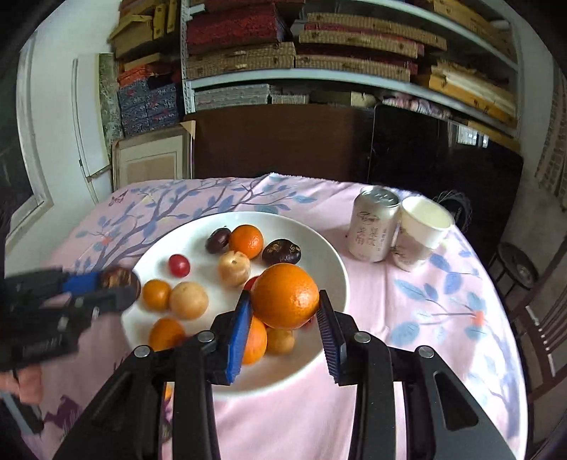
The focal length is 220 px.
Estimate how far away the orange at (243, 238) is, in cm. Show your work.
Actual size ≈ 4.4 cm
Opposite edges: (231, 233), (263, 247)
Size in the image = √((263 - 231)² + (247 - 233)²) = 35 px
Distance from the camera = focal length × actual size / size in the image = 220 × 4.4 / 35 = 27.7 cm
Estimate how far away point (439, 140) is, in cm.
70.8
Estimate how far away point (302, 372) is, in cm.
14.6
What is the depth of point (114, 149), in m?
0.990
